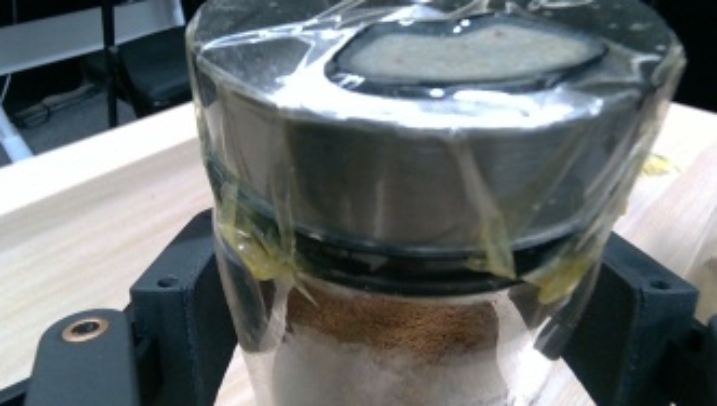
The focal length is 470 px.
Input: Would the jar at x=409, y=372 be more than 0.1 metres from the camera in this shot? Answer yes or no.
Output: No.
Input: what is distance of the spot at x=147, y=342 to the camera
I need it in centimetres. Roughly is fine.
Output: 7 centimetres.
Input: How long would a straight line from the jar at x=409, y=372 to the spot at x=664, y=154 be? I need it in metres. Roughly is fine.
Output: 0.38 metres.
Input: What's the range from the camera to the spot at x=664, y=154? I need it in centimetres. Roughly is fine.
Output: 36 centimetres.
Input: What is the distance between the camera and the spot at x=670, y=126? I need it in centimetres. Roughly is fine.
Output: 40 centimetres.
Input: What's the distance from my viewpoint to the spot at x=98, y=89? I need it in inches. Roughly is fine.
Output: 78 inches.
